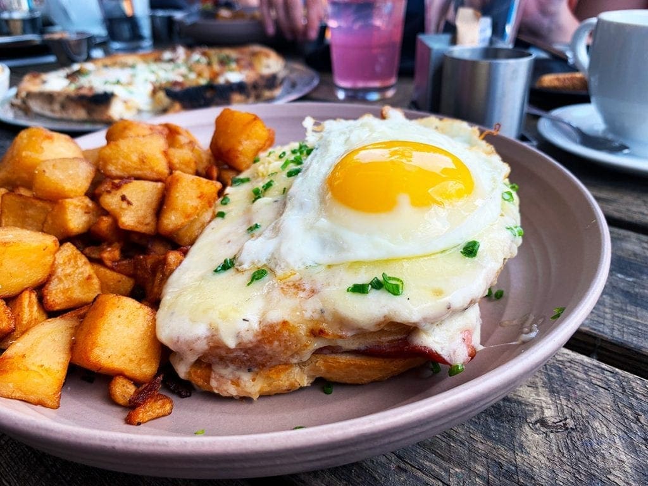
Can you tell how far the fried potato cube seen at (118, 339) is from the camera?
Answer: About 24.8 centimeters.
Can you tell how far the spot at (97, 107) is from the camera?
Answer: About 50.3 centimeters.
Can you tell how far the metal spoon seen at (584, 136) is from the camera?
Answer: About 42.2 centimeters.
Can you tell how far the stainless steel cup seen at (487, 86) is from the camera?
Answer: About 42.7 centimeters.
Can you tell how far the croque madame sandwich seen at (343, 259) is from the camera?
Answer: About 25.4 centimeters.
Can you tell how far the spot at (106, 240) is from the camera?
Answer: About 30.2 centimeters.
